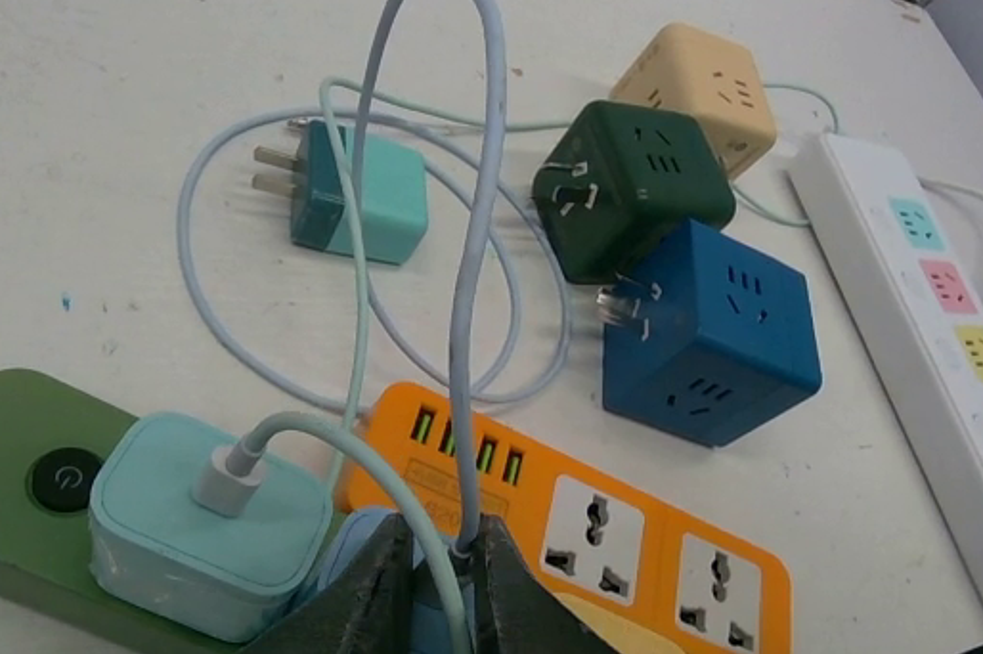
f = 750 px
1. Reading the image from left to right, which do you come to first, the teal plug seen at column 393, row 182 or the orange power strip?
the teal plug
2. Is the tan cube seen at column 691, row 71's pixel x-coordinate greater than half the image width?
yes
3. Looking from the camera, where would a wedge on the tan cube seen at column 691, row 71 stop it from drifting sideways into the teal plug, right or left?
left
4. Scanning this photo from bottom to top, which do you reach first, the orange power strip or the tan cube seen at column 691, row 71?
the orange power strip
